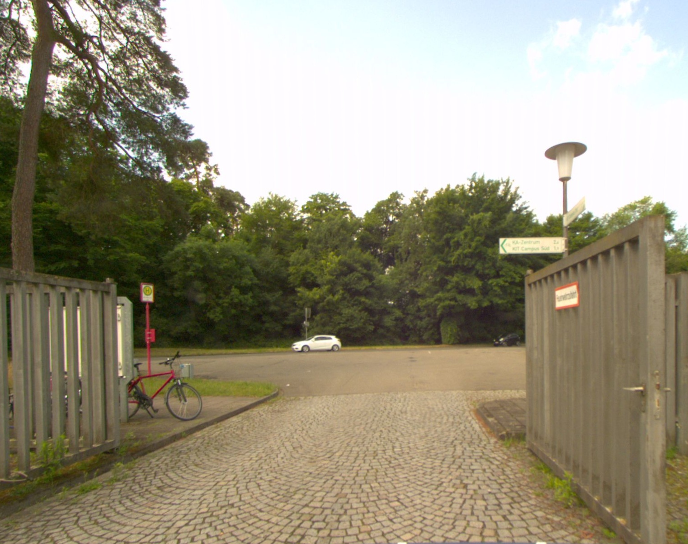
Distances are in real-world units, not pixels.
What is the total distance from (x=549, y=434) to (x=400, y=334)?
47.4 m

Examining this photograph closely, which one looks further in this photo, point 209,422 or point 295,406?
point 295,406

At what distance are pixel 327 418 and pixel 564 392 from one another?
582cm

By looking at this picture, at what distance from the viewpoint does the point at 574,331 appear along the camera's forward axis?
3.27 meters

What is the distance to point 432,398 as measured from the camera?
10180 mm

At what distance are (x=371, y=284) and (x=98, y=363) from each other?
40211mm

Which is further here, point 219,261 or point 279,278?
point 279,278

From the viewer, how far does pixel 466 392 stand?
1078 centimetres

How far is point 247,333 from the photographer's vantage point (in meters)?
48.2

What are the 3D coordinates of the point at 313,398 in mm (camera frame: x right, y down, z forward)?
(-811, 3494, 11264)

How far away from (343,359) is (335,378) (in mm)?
9053

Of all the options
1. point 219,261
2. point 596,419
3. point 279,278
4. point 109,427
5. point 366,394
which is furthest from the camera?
point 279,278

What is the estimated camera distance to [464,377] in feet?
46.4

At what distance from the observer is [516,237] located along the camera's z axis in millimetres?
42734

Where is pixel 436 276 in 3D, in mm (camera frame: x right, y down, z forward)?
(11595, 427, 50518)

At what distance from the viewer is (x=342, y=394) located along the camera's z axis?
1165 cm

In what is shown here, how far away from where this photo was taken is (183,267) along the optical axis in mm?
41363

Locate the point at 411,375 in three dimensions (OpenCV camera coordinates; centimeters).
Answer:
(266, 402, 1560)

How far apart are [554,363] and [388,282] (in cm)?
4280

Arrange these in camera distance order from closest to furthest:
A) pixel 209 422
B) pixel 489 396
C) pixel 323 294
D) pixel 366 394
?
pixel 209 422, pixel 489 396, pixel 366 394, pixel 323 294

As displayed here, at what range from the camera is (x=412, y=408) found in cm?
886

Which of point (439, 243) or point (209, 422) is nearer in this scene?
point (209, 422)

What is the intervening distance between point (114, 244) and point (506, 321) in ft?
140
